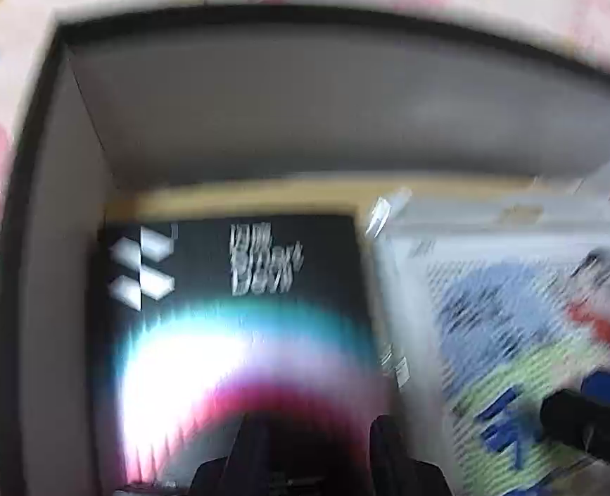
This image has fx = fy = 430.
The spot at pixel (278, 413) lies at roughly 13.3 centimetres from the camera.
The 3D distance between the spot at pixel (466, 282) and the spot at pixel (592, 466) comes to 10.5 centimetres.
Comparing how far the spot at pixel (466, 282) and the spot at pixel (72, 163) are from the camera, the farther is the spot at pixel (466, 282).
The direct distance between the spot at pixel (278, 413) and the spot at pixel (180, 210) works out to 9.7 centimetres.
